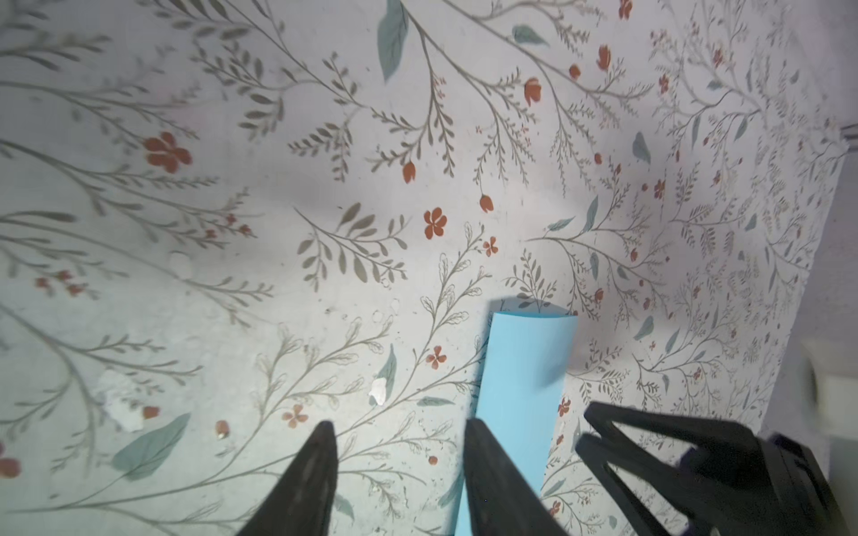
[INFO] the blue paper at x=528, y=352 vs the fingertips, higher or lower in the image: higher
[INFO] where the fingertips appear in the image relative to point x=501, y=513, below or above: above
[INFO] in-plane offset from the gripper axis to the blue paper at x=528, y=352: 3.7 inches right, 2.6 inches down
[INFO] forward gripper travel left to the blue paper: 4.3 inches
